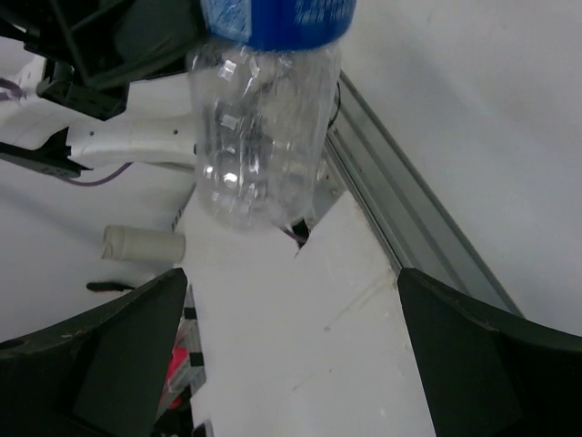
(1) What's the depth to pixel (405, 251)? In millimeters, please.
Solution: 378
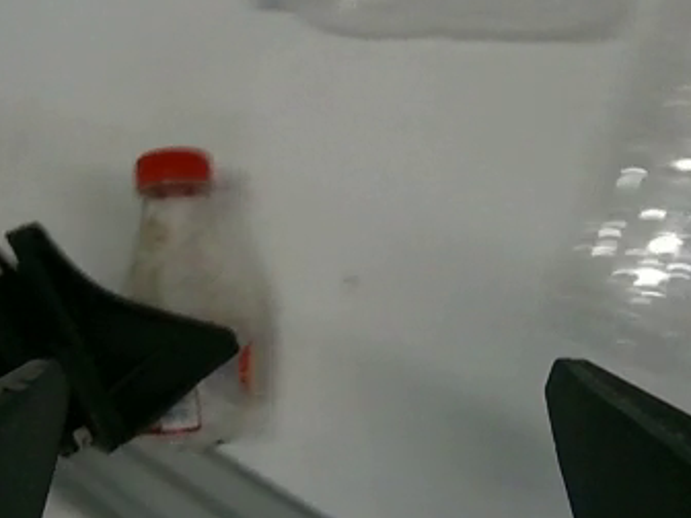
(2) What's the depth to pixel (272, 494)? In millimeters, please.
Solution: 429
